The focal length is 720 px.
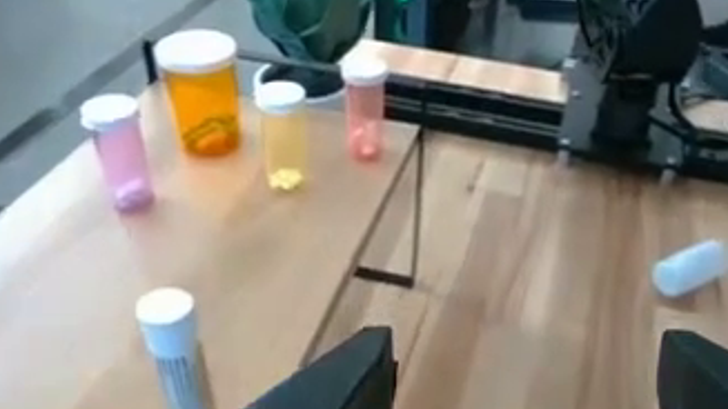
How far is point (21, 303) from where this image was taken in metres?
0.373

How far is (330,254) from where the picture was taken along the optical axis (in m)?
0.400

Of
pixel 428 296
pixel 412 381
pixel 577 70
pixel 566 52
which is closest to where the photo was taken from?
pixel 412 381

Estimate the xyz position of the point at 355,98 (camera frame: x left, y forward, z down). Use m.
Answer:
(0.004, 0.453, -0.065)

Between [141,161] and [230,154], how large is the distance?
0.067 meters

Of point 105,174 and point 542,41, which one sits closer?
point 105,174

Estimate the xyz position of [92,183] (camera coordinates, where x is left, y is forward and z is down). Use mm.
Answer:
(158, 456, -12)

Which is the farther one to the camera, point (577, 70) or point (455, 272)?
point (577, 70)

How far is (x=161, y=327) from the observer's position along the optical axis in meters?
0.264

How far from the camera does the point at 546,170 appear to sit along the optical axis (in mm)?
730

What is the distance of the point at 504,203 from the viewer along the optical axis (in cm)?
68.4

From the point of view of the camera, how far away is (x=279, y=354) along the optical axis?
1.122 feet

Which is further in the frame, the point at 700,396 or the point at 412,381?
the point at 412,381

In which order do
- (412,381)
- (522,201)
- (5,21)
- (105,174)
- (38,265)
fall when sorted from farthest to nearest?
(5,21), (522,201), (412,381), (105,174), (38,265)

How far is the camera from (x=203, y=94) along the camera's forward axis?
45.8 cm

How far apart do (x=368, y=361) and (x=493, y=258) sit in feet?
1.781

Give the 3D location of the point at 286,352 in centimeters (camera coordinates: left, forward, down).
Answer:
(3.5, 34.3, 6.9)

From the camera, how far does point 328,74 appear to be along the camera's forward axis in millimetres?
689

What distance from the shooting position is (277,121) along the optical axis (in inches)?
16.58

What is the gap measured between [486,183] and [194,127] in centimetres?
33.0

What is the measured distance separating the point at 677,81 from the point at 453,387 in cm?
39.5

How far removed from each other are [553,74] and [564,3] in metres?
1.942

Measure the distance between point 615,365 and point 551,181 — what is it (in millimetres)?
244
